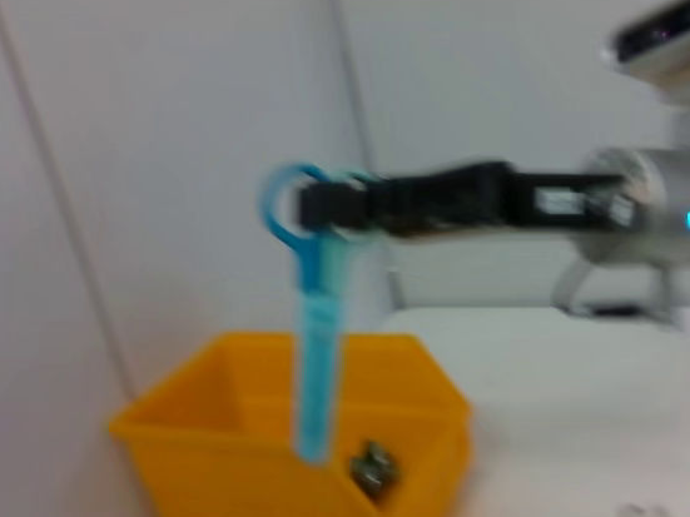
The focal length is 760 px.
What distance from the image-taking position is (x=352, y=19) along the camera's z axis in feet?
2.607

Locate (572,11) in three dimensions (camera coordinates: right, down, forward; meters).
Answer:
(0.204, -0.221, 0.689)

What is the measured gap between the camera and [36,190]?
50.1 cm

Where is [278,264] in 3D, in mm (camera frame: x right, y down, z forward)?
(-64, 6, 736)

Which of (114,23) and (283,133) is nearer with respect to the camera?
(114,23)

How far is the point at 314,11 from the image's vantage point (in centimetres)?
79.5

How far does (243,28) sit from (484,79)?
0.239 m

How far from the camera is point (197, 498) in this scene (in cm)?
51.5

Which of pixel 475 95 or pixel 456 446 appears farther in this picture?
pixel 475 95

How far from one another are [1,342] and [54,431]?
74mm

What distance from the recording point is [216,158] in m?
0.657

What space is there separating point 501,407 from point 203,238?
28.5 cm

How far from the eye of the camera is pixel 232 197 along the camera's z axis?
67.5cm

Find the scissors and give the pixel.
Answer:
(313, 328)

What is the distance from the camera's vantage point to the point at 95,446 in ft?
1.773

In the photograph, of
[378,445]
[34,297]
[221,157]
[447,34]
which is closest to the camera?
[34,297]

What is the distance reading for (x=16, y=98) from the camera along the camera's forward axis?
19.25 inches

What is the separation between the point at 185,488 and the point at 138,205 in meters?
0.211
